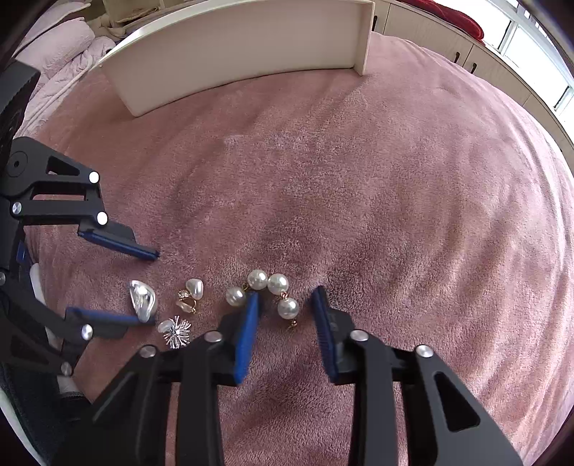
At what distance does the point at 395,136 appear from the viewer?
0.497 ft

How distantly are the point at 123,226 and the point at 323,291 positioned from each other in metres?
0.131

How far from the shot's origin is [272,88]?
0.183 meters

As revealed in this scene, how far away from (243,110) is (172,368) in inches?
7.72

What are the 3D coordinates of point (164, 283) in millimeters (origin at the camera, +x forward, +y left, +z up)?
(122, 77, -28)

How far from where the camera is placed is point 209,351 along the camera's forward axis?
2.68 inches

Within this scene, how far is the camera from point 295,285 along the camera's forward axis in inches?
4.65

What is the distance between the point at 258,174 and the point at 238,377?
0.408ft

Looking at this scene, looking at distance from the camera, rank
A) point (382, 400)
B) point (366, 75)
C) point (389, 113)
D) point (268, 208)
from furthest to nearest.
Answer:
point (366, 75), point (389, 113), point (268, 208), point (382, 400)

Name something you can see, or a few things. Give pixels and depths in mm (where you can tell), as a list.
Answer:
- white tray [233, 47]
- pink blanket [359, 179]: 139 mm
- curved pearl string [278, 284]

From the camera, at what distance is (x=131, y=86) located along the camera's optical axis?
0.150 metres

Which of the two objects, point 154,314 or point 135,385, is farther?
point 154,314

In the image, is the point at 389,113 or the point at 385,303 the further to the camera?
the point at 389,113

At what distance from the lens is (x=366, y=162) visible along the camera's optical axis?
0.143 m

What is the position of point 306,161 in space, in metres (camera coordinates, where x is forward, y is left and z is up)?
(0.148, -0.014, 0.054)

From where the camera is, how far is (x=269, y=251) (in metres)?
0.126

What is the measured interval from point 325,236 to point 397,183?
0.219 ft

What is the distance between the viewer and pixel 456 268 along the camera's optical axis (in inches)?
4.49
